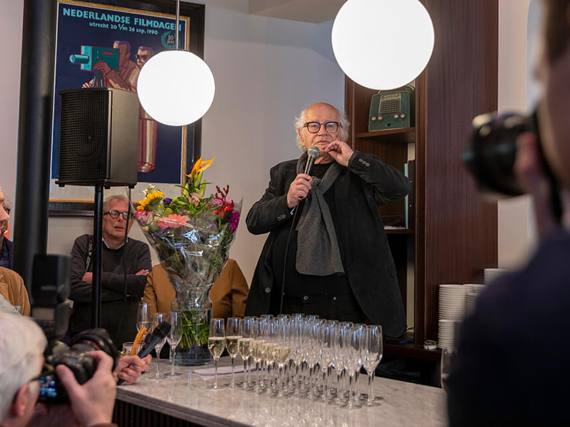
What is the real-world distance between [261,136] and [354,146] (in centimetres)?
91

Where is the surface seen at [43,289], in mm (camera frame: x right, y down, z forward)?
(-416, 131, 1131)

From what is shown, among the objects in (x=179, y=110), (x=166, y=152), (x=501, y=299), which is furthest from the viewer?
(x=166, y=152)

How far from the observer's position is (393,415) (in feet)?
5.62

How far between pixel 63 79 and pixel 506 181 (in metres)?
3.72

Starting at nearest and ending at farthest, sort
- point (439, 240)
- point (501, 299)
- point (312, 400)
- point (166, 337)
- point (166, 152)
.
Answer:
point (501, 299) → point (312, 400) → point (166, 337) → point (439, 240) → point (166, 152)

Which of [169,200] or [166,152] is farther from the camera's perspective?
[166,152]

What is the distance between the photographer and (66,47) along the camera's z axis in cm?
395

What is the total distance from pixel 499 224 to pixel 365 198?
986mm

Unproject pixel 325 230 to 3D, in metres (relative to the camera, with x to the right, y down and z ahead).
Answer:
(0.19, 0.08, 3.07)

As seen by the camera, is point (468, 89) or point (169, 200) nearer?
point (169, 200)

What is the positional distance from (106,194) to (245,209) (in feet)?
2.95

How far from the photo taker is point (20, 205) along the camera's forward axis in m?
3.03

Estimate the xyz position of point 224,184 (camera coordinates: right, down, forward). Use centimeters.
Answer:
(-40, -19, 432)

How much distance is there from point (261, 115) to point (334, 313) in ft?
6.33

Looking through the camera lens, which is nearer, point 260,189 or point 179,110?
point 179,110

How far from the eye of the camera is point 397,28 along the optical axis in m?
2.11

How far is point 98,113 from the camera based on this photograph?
2755 mm

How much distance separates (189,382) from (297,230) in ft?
3.61

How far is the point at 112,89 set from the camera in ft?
9.09

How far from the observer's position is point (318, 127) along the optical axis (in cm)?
316

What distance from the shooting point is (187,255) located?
7.76 feet

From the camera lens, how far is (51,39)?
3.10 m
